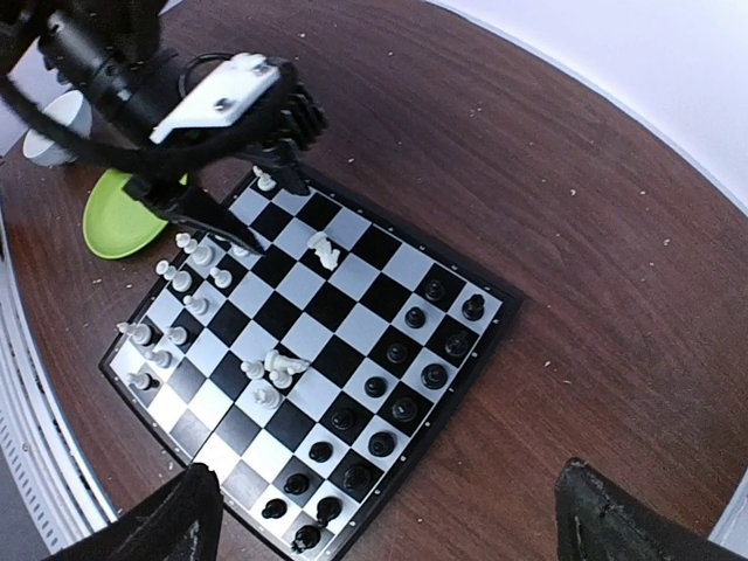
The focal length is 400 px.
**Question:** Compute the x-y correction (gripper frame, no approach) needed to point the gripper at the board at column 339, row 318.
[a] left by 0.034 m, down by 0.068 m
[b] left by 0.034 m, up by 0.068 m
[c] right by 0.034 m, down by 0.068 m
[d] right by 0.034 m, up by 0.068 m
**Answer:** [a]

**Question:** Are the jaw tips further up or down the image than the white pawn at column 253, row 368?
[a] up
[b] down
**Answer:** [b]

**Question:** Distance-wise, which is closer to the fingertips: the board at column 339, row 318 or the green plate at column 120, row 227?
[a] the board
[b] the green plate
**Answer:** [a]

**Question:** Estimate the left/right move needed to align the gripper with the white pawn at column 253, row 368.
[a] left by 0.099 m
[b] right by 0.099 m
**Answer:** [a]

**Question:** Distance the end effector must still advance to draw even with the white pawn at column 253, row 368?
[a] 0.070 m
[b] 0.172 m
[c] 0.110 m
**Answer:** [b]

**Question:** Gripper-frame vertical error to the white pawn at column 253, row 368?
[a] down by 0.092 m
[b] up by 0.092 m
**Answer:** [a]

